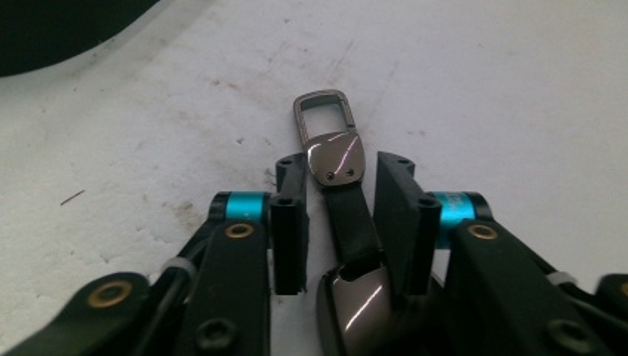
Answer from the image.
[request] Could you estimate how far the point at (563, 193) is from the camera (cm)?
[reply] 12.0 centimeters.
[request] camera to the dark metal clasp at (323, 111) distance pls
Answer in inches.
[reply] 5.2 inches.
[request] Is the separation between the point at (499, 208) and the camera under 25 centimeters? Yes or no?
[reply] Yes.
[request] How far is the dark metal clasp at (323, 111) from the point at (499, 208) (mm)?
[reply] 76 millimeters.
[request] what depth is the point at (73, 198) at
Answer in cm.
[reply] 11.3 centimeters.
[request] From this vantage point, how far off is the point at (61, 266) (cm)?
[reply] 10.3 centimeters.
